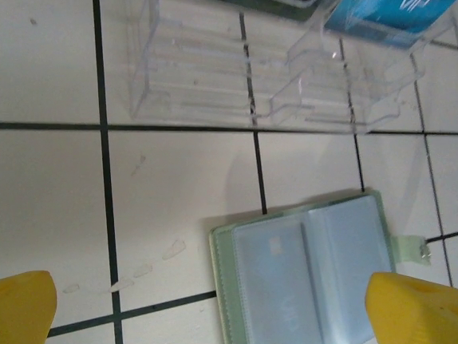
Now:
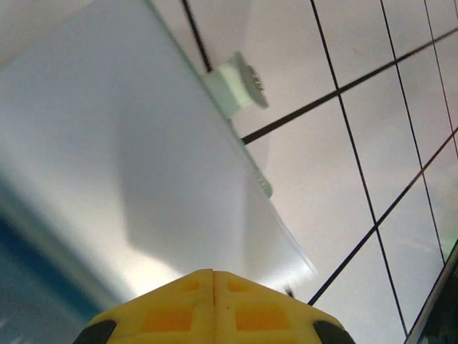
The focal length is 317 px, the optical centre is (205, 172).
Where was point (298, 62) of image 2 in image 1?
[416, 212]
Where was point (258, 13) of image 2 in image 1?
[397, 180]
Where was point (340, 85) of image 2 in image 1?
[444, 233]
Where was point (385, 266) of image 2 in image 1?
out of view
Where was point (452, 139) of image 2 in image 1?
out of view
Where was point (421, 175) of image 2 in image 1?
out of view
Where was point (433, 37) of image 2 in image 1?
out of view
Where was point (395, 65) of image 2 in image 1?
out of view
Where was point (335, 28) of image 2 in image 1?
[446, 194]
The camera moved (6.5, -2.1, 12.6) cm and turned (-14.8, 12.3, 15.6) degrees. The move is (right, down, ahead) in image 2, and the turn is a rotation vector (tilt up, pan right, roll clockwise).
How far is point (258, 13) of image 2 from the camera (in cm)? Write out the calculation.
In image 1: (397, 180)
Lens distortion: small
Without the rotation = (397, 180) rotated by (14.8, -12.3, -15.6) degrees = (305, 60)
Shift in x = 305 − 258 = 47 px
Pixels from centre = 305 − 205 = 100 px
Depth = (focal length × move right − pixels from centre × move ahead) / shift = (317 × 6.5 − 100 × 12.6) / 47 = (2060.5 − 1260) / 47 = 800.5 / 47 = 17.0 cm
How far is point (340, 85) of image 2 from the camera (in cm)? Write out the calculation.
In image 1: (444, 233)
Lens distortion: small
Without the rotation = (444, 233) rotated by (14.8, -12.3, -15.6) degrees = (349, 98)
Shift in y = 98 − 85 = 13 px
Pixels from centre = 98 − 172 = -74 px
Depth = (focal length × move down − pixels from centre × move ahead) / shift = (317 × (-2.1) − (-74) × 12.6) / 13 = (-665.7 − (-932.4)) / 13 = 266.7 / 13 = 20.5 cm
